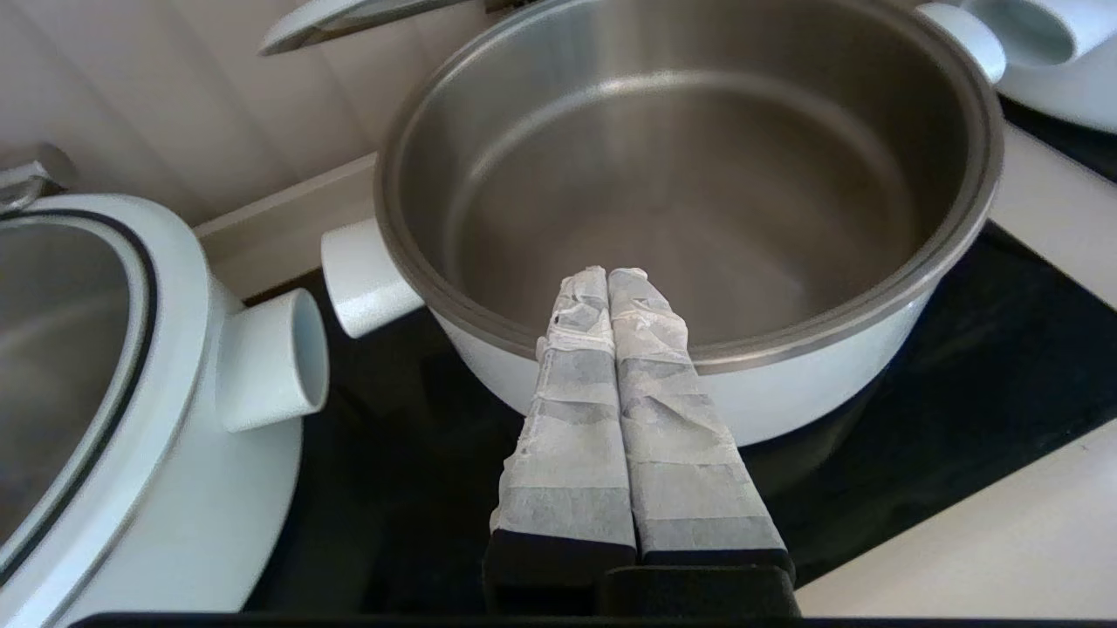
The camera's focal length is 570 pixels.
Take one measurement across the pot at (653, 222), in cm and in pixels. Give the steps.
Physical span ≈ 30.2 cm
Endpoints: (365, 222), (983, 222)
Span in the image = 983 − 365 = 618 px
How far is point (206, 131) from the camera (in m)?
0.440
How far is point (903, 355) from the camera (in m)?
0.324
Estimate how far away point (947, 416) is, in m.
0.301
